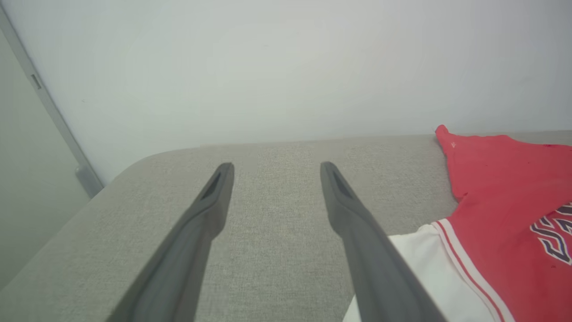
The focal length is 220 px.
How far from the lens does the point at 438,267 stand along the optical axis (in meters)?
0.20

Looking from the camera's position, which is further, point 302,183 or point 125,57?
point 125,57

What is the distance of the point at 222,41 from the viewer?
0.50 meters

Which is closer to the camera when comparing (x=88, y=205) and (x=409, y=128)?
(x=88, y=205)

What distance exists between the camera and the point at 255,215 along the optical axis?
0.27 m

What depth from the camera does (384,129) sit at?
59.9 cm

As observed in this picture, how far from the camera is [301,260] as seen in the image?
21.4cm

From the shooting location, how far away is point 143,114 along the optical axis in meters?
0.60

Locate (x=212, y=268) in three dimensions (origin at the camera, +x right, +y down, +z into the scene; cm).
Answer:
(-7.0, 11.2, 21.6)

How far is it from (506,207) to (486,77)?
48.2 centimetres

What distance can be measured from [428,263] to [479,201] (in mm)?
96

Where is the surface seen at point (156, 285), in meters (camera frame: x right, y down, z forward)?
(-0.033, 0.034, 0.055)

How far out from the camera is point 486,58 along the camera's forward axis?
49.7cm

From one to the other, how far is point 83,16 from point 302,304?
71.9 cm

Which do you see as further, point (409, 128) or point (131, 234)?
point (409, 128)

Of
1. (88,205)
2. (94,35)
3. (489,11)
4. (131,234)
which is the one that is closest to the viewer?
(131,234)

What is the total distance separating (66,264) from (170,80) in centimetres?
44.7

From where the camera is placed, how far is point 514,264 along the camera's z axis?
7.30 inches

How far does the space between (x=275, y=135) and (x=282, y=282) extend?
0.46 metres

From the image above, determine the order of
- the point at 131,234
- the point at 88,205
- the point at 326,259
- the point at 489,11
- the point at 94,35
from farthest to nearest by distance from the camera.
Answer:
the point at 94,35 > the point at 489,11 > the point at 88,205 > the point at 131,234 > the point at 326,259

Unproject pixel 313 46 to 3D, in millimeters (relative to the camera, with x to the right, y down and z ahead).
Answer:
(69, -250, 500)

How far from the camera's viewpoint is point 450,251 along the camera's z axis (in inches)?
8.00

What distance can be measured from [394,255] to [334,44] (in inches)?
20.70
